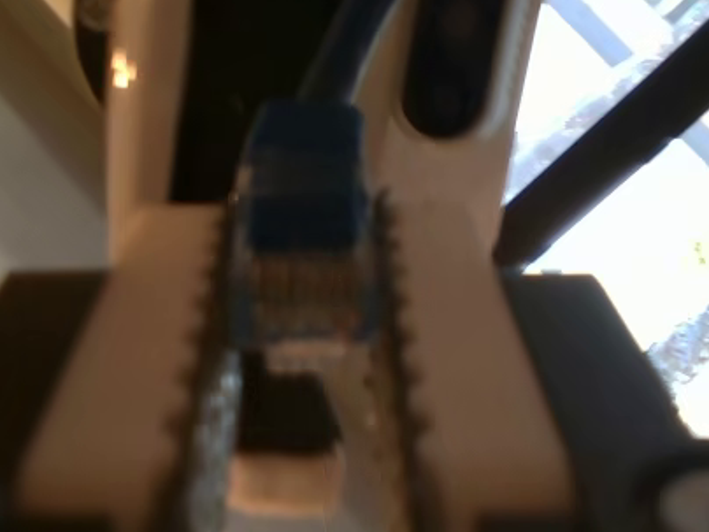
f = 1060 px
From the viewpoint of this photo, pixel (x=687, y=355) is 258.3 cm away.
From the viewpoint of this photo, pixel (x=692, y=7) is 254.7 cm away.
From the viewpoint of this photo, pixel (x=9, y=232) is 231.0 cm away.
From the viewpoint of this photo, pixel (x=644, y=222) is 244.6 cm away.
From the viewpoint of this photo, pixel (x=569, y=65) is 270.1 cm away.
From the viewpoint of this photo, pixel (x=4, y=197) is 229.8 cm away.
